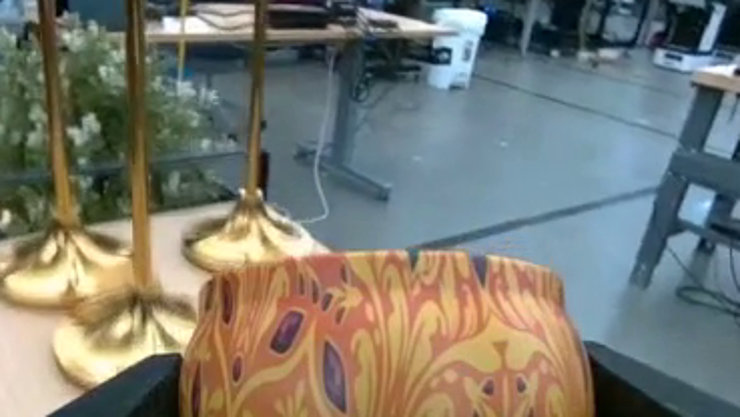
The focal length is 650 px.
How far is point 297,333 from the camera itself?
7.4 cm

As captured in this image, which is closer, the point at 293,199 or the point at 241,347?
the point at 241,347

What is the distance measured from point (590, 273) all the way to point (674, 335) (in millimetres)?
457

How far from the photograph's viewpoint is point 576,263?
2829 millimetres

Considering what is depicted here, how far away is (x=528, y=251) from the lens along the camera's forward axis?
113.78 inches

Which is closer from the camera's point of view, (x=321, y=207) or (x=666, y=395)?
(x=666, y=395)

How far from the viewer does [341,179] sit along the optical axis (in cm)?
336.2

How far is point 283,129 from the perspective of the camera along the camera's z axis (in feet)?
13.227

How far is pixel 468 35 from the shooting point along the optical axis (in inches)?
214.91

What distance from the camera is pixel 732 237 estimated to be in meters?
2.631

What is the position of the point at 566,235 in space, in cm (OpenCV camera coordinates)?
(90.8, 13.4, 311.3)

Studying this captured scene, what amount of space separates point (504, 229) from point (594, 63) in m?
3.811

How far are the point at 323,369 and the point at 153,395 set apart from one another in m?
0.025

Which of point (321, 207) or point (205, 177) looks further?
point (321, 207)

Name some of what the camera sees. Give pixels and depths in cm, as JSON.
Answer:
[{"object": "orange patterned candle", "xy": [382, 395], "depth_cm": 7.2}]

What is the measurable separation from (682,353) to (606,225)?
3.575 feet

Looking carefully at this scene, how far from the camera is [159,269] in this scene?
0.300 metres

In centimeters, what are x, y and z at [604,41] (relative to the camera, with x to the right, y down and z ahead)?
(204.2, -145.7, 601.4)
